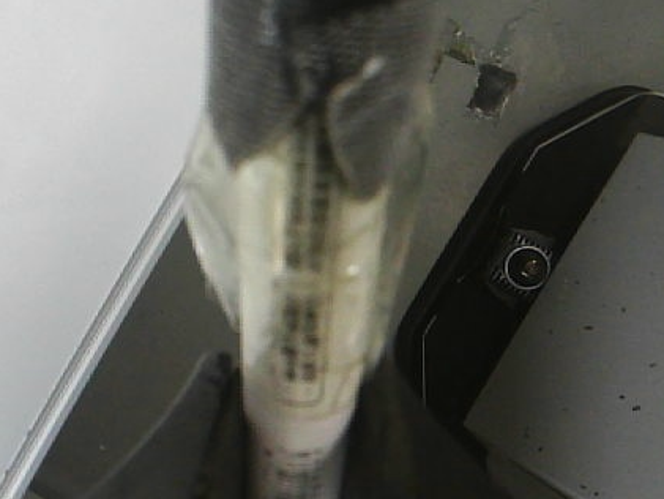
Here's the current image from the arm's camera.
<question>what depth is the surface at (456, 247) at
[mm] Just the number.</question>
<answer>1025</answer>
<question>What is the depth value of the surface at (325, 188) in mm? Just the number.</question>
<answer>77</answer>
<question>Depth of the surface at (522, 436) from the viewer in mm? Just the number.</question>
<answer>751</answer>
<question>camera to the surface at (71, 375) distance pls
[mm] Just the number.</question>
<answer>390</answer>
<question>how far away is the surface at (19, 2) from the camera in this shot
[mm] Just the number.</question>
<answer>276</answer>
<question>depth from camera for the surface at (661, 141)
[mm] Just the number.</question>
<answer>798</answer>
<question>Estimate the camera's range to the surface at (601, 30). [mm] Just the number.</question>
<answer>1039</answer>
